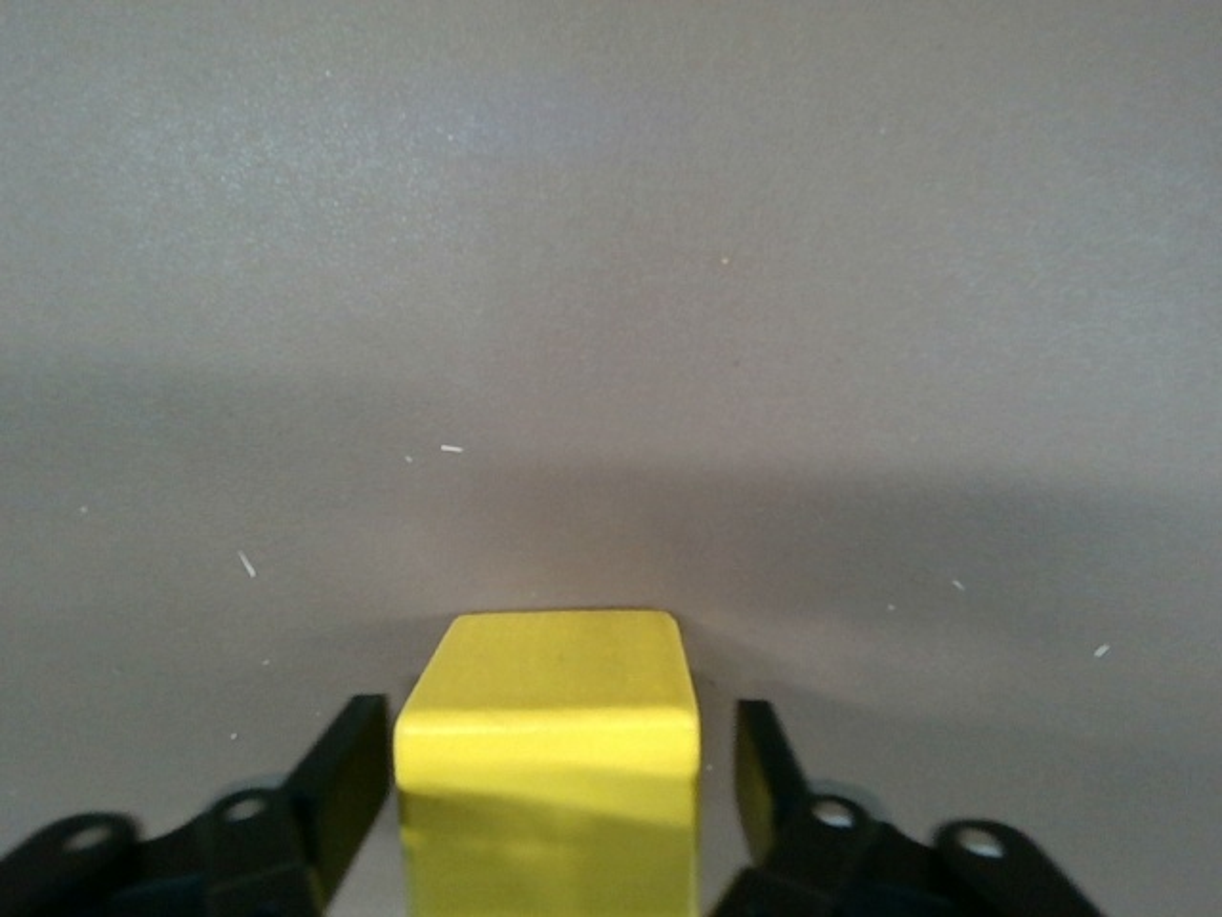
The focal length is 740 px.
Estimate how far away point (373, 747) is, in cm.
14.5
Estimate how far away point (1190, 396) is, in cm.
15.2
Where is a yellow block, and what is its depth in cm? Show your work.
Location: (548, 725)
Opposite edges: (396, 764), (697, 764)
Apparent span = 697 − 396 = 301 px
True span ≈ 4.8 cm
Depth = focal length × true span / apparent span = 740 × 4.8 / 301 = 11.8 cm
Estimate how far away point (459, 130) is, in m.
0.147
